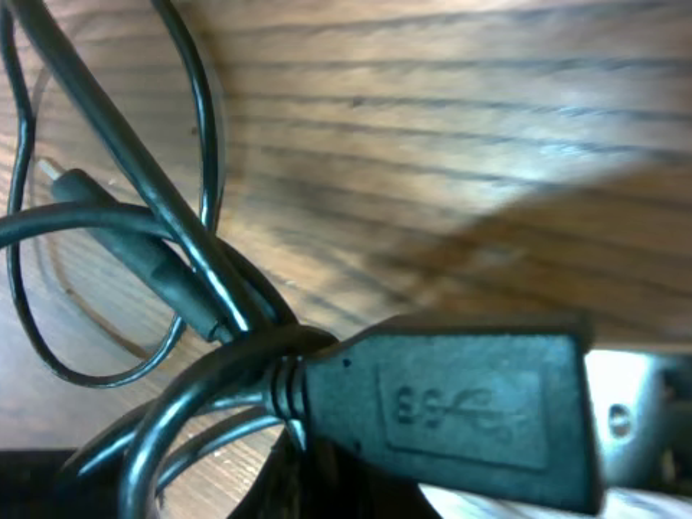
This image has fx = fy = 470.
deeper of pixel (x=13, y=391) and pixel (x=353, y=97):
Pixel (x=13, y=391).
pixel (x=101, y=147) depth estimate:
6.2 inches.
pixel (x=261, y=219) depth:
5.1 inches.
farther object (pixel (x=549, y=54) | pixel (x=353, y=270)):
Pixel (x=353, y=270).
